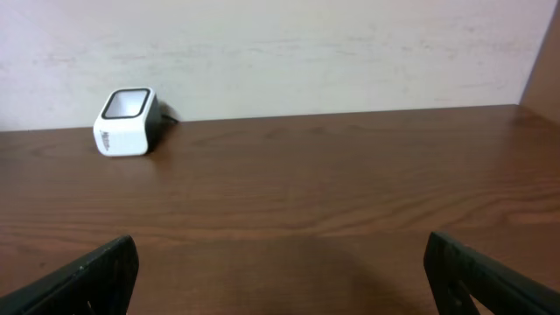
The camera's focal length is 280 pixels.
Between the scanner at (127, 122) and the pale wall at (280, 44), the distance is 29.4 cm.
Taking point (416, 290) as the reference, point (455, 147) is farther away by 20.2 cm.
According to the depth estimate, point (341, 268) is 27.2 cm from the camera.
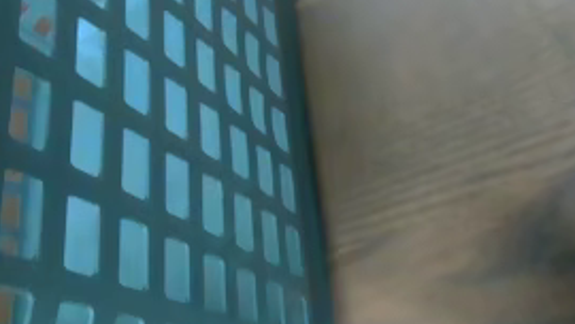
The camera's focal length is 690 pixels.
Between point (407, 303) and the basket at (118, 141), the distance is 17.8 cm.
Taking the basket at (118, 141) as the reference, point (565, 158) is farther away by 8.1 cm.
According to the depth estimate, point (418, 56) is 40.4 cm from the camera.
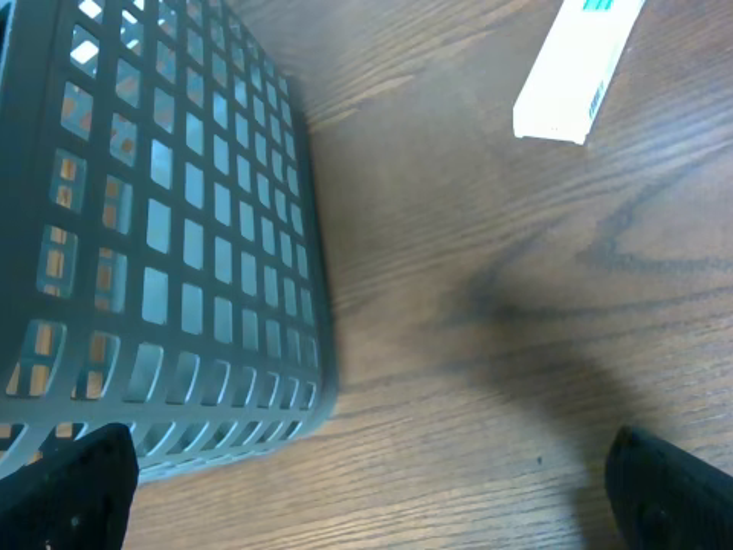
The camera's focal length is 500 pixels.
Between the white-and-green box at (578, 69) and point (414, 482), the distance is 29.8 cm.
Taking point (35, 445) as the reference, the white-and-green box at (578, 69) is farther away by 17.1 cm.
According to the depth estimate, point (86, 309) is 17.6 cm from the camera.
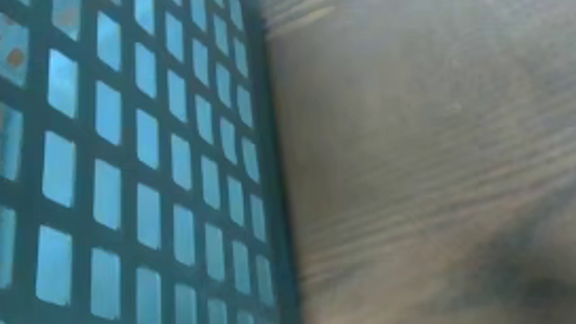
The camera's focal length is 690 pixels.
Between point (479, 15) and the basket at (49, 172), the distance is 26.6 cm.
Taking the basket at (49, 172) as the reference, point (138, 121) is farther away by 5.6 cm.
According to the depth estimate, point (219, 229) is 33.2 cm from the camera.
